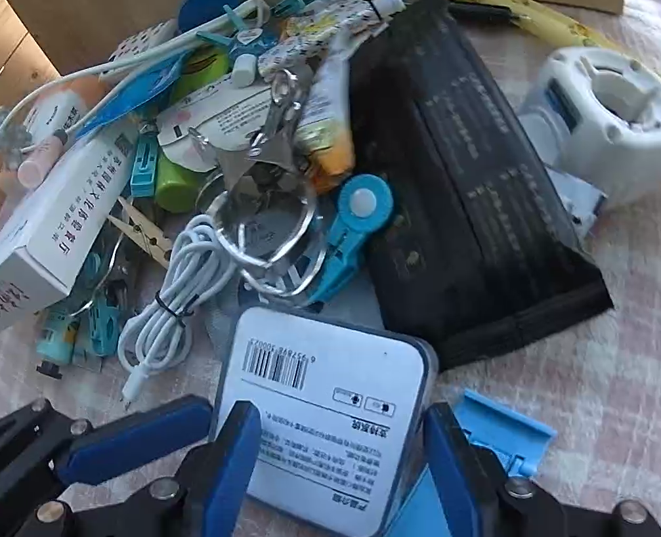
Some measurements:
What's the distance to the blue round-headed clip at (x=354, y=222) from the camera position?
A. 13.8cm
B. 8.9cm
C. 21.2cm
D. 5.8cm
A. 13.8cm
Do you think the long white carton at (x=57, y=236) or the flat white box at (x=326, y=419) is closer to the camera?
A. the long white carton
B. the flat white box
B. the flat white box
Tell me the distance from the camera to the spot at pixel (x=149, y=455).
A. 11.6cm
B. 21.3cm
A. 11.6cm
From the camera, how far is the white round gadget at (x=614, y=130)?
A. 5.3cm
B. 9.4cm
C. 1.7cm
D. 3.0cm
B. 9.4cm
